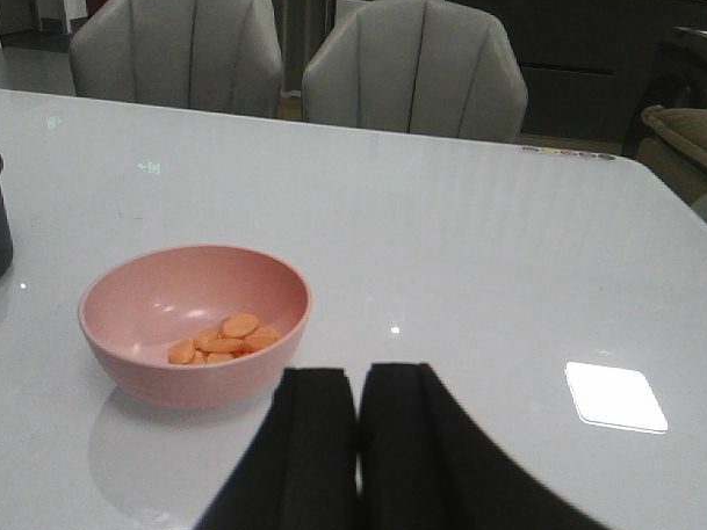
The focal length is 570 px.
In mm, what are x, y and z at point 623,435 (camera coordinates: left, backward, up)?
(-166, -360, -105)

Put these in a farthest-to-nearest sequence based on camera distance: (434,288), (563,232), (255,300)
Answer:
1. (563,232)
2. (434,288)
3. (255,300)

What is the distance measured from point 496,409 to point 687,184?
1276 millimetres

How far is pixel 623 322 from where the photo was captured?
0.473m

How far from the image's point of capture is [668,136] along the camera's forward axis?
4.901ft

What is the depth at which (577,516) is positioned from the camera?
74 mm

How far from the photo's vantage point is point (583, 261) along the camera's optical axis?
565 mm

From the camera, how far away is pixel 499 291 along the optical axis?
0.500 m

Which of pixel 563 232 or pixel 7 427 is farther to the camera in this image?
pixel 563 232

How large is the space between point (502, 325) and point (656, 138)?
1.355 m

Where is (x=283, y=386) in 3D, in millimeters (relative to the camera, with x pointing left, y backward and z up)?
(13, -110, -23)

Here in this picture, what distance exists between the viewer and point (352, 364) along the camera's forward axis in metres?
0.395

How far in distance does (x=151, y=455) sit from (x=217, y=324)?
0.359ft

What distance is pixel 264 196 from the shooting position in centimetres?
63.8

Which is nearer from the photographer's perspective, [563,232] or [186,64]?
[563,232]

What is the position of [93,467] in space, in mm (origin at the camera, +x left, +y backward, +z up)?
(137, -304, -107)

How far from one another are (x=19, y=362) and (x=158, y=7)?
117.7 cm

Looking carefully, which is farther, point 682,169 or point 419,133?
point 682,169

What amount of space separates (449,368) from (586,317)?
14.8 cm

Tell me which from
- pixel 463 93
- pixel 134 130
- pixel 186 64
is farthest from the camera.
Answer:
pixel 186 64

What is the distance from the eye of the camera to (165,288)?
39.4 centimetres

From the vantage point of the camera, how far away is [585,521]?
0.240 feet

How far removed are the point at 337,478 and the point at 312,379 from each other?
0.091 feet
